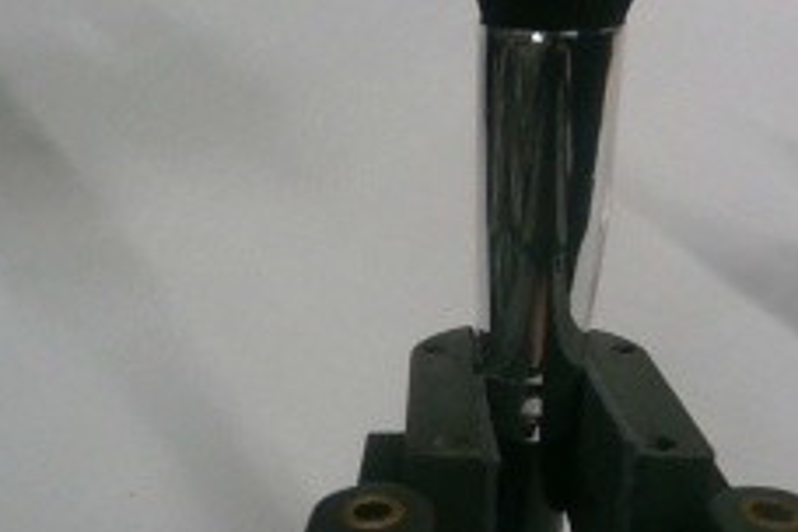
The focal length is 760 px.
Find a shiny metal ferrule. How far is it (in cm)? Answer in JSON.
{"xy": [547, 68], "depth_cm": 7.3}
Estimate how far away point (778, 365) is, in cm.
22.4
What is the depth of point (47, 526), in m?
0.209
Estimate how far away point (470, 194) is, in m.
0.270
